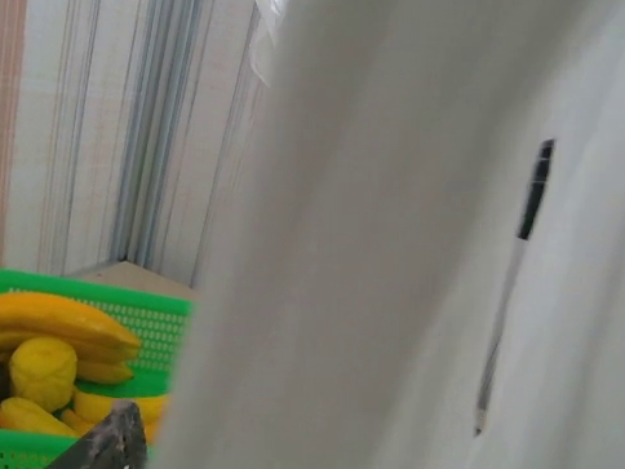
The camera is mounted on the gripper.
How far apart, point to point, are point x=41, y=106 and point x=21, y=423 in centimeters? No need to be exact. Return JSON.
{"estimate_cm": 44}
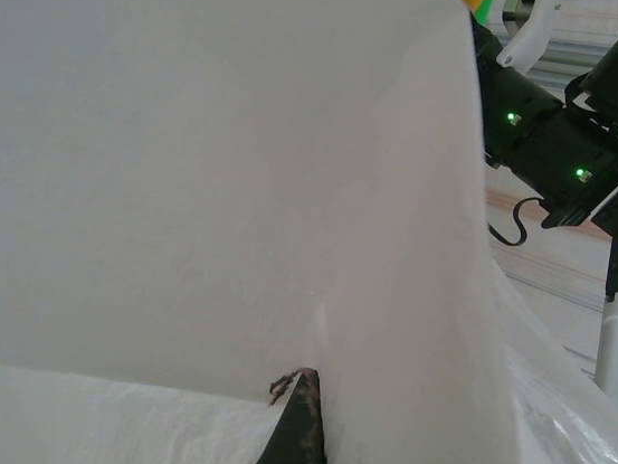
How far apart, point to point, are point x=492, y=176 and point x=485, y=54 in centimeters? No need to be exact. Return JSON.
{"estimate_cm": 53}
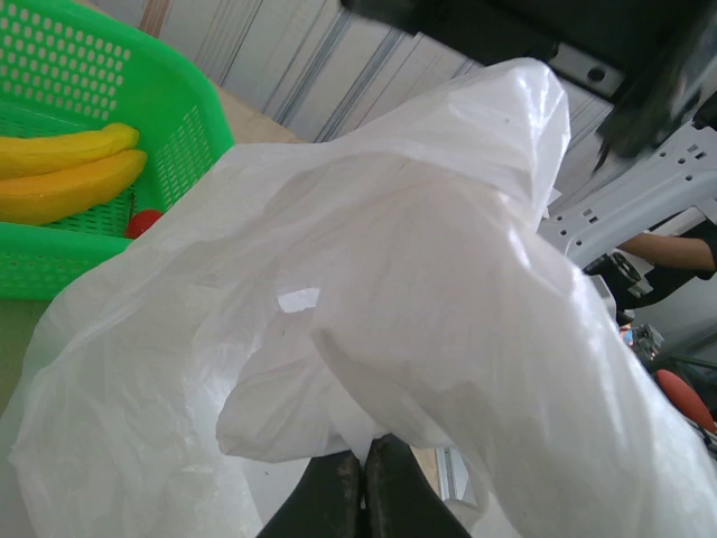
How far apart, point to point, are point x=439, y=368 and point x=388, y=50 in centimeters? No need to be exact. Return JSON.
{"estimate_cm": 66}
